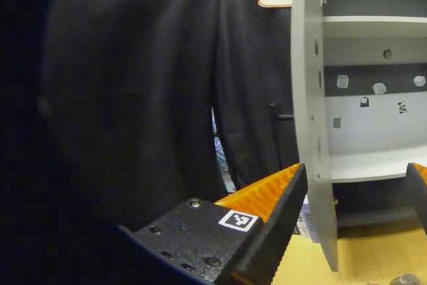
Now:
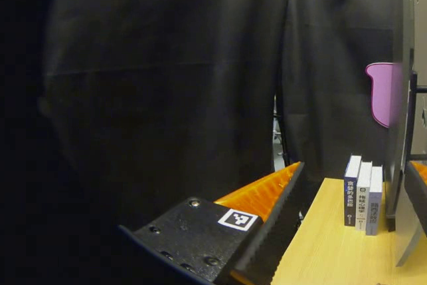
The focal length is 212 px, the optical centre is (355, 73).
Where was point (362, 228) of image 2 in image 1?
[308, 236]
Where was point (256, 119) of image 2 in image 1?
[196, 140]
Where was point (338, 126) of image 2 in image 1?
[275, 143]
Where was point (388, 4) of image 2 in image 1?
hidden
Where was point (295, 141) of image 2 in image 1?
[237, 157]
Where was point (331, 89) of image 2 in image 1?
[263, 107]
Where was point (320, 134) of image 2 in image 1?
[260, 151]
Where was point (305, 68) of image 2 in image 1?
[238, 89]
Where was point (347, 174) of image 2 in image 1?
hidden
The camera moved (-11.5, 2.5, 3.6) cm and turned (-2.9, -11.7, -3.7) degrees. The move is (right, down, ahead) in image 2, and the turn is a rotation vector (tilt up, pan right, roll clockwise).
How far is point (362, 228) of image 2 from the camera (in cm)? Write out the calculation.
In image 1: (308, 236)
Lens distortion: too large to triangulate
Estimated depth ≈ 51.4 cm
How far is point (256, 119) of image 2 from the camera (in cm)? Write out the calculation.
In image 1: (196, 140)
Lens distortion: too large to triangulate
Estimated depth ≈ 59.4 cm
